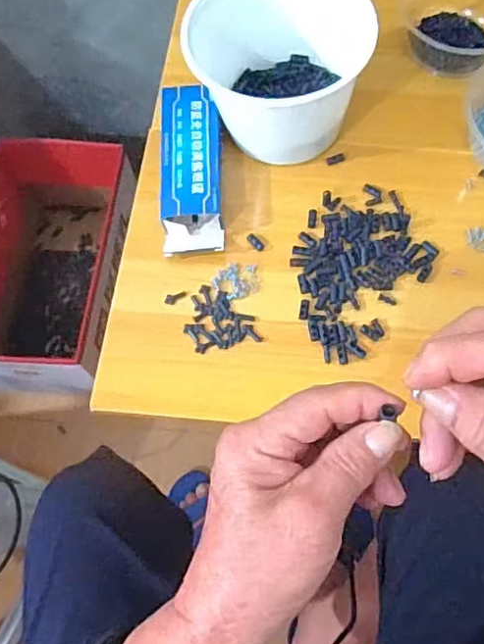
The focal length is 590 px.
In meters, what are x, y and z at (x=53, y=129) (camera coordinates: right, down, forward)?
(-0.337, -0.347, 1.076)

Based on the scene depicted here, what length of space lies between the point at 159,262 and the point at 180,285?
3.4 cm

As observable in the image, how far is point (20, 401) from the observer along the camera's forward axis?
1.03m

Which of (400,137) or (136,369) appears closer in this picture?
(136,369)

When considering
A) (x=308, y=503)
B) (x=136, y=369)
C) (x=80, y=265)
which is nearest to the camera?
(x=308, y=503)

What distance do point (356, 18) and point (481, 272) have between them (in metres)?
0.25

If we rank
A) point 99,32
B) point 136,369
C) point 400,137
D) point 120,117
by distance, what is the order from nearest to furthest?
point 136,369 < point 400,137 < point 99,32 < point 120,117

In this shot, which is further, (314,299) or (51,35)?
(51,35)

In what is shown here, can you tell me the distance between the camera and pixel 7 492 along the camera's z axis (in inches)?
29.87

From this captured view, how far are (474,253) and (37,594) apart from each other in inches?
18.74

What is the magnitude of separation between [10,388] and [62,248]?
28.7cm

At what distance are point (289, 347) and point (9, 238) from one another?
690mm

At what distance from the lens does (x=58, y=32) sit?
0.88m

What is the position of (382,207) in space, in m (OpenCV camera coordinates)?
(0.136, -0.111, 0.557)

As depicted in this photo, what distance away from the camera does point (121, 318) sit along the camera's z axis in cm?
53.5

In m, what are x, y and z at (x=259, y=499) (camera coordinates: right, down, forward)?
(0.008, 0.075, 0.251)

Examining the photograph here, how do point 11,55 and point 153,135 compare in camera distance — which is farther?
point 11,55

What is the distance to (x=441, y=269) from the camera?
53.5 centimetres

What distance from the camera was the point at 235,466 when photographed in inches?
10.19

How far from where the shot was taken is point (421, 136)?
23.15 inches

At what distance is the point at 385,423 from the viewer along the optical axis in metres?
0.27

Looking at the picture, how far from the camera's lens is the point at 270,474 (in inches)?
10.07

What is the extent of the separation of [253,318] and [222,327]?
0.097ft
